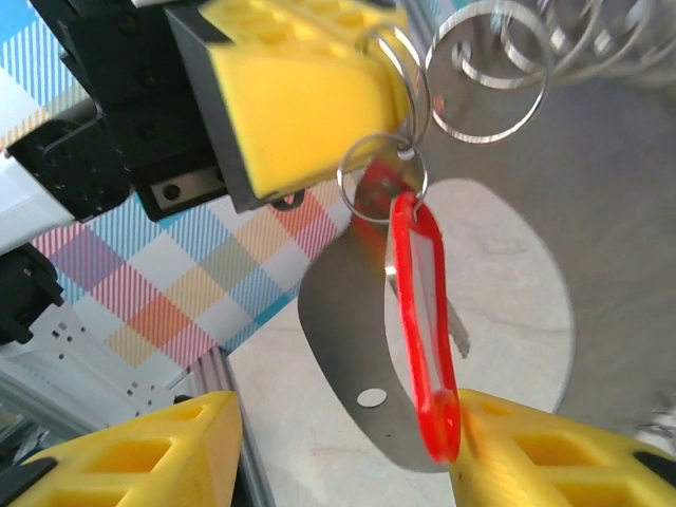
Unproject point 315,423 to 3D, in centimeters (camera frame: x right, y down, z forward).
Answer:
(-2.4, 22.8, 56.1)

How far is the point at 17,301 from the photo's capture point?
378 mm

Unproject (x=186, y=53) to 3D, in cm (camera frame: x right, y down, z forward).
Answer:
(-3.7, -5.0, 10.3)

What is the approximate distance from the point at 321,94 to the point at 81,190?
207mm

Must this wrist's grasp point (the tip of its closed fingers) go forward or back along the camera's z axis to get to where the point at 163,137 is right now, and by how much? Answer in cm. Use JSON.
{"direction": "forward", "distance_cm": 4.2}

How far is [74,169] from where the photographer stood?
22.5cm

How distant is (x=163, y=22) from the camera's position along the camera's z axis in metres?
0.121

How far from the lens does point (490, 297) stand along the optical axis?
551mm

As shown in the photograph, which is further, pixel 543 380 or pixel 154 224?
pixel 154 224

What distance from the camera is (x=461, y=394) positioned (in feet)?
0.279

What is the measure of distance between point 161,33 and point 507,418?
0.135m

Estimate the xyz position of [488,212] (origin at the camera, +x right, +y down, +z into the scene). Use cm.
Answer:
(25.7, -6.9, 68.3)

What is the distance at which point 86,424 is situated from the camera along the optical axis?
1.476ft

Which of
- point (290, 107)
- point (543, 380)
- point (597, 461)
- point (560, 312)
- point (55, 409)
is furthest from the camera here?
point (55, 409)

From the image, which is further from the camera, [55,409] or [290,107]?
[55,409]

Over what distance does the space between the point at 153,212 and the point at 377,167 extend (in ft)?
0.310

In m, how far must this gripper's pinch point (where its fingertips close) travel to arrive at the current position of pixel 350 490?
0.432

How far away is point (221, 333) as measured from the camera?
86.1 centimetres

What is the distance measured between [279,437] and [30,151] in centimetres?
47.9

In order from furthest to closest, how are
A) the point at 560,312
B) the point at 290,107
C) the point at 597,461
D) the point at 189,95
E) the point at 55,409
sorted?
the point at 55,409 → the point at 560,312 → the point at 189,95 → the point at 290,107 → the point at 597,461

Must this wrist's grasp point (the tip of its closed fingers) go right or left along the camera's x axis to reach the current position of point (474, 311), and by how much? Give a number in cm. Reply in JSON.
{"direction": "right", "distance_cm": 18.6}

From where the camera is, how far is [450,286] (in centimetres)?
60.7

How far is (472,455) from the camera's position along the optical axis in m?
0.073

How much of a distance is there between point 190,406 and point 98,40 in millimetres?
103

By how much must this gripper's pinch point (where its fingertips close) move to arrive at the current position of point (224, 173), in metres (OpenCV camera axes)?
(-0.033, -0.059, 0.028)

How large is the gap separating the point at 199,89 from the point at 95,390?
43.8 cm

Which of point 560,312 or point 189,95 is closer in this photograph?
point 189,95
